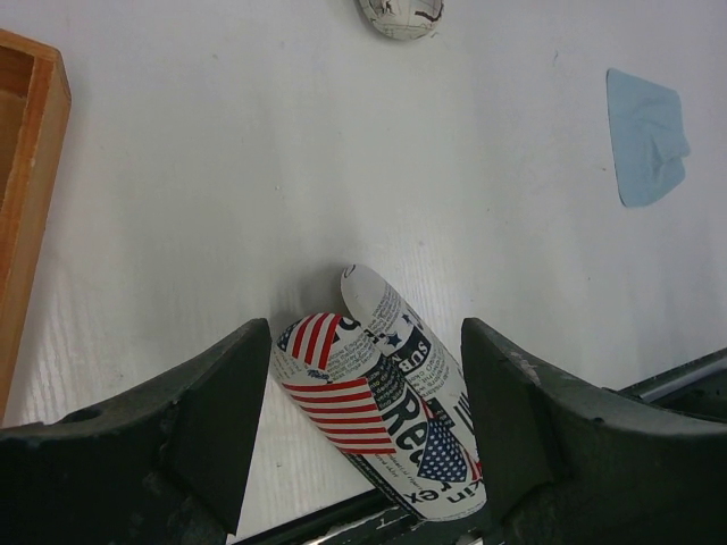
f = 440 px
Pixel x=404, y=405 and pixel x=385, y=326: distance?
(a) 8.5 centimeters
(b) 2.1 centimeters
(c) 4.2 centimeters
c

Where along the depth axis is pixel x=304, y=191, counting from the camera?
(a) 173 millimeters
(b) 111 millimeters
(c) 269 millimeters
c

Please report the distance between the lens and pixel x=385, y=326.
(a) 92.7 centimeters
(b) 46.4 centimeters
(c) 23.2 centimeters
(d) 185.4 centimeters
c

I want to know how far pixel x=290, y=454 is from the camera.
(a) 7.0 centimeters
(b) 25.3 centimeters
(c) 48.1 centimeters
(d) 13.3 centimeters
b

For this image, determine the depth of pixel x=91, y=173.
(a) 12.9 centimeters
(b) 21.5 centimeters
b

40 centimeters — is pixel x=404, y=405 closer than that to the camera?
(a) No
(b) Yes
b

